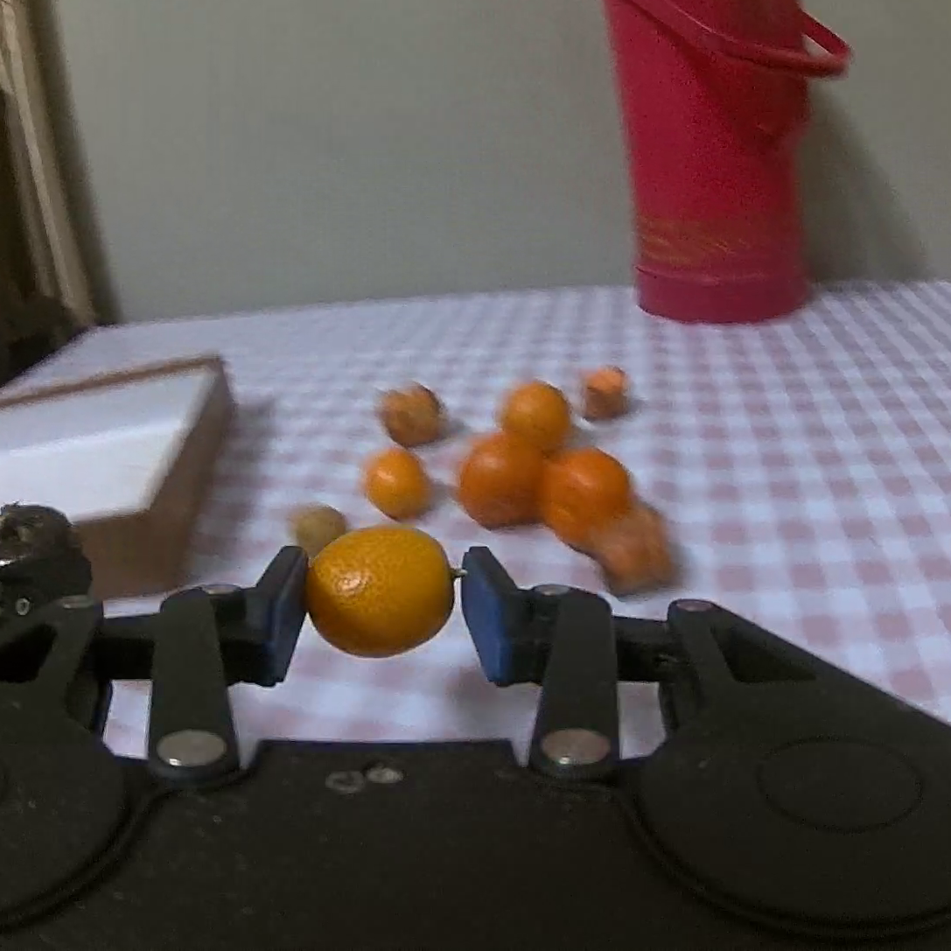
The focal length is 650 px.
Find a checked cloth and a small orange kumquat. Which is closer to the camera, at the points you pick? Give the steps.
Checked cloth: at (840, 471), depth ≈ 25.4 cm
Small orange kumquat: at (381, 589), depth ≈ 12.9 cm
Depths: 12.9 < 25.4
Answer: small orange kumquat
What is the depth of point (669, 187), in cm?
43.9
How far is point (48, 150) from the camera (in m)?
0.753
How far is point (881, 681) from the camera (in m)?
0.149
